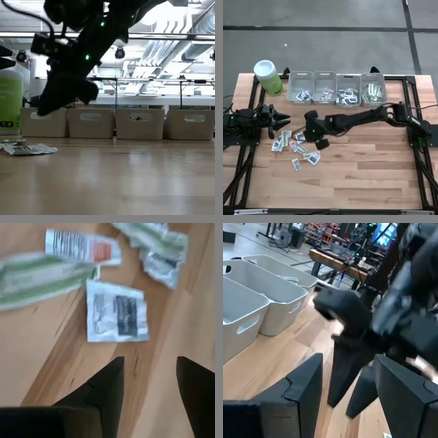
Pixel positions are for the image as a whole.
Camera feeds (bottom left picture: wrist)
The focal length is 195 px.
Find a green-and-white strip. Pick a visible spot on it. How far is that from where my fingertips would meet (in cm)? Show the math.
Where the fingertips would meet: at (153, 364), depth ≈ 10.9 cm
Green-and-white strip: at (36, 280), depth ≈ 14.0 cm
Ahead = object depth − fingertip depth = 14.0 − 10.9 = 3.1 cm
Right of the fingertips ≈ -8.2 cm
Down from the fingertips ≈ -5.6 cm
Distance = √(ahead² + right² + down²) = √(3.1² + (-8.2)² + (-5.6)²) = 10.4 cm
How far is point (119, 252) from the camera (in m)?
0.174
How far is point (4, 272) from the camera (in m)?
0.130
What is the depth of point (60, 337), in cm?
14.4
